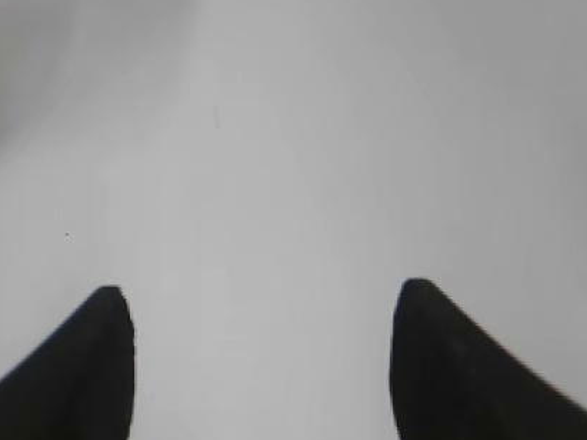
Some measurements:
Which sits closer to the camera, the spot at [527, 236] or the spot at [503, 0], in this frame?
It's the spot at [527, 236].
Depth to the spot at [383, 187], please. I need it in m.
It's about 0.444 m away.
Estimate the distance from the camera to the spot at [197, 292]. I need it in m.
It's 0.401 m away.
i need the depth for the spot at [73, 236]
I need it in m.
Approximately 0.420 m.
